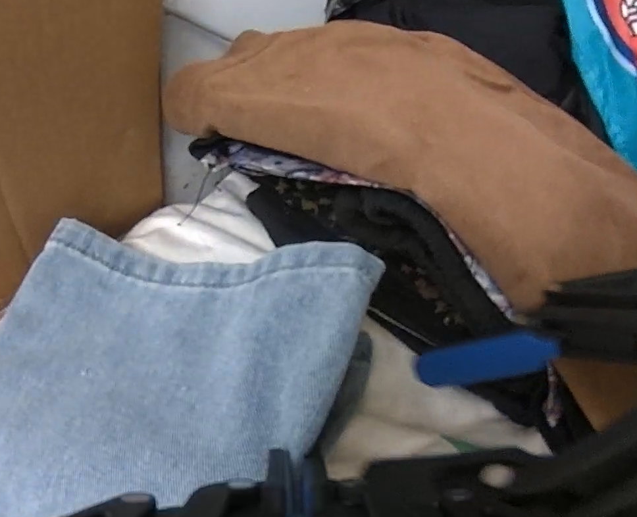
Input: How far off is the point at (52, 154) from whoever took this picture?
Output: 24.7 centimetres
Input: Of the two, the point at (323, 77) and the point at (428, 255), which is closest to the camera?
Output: The point at (428, 255)
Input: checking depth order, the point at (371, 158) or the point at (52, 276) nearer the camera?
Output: The point at (371, 158)
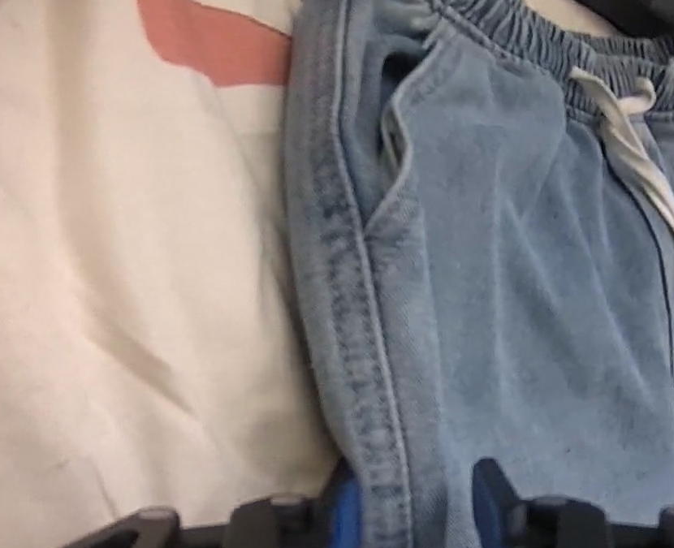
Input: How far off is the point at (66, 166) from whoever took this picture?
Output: 13.4 centimetres
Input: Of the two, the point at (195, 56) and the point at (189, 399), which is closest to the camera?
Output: The point at (189, 399)
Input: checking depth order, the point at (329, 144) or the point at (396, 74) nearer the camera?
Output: The point at (329, 144)
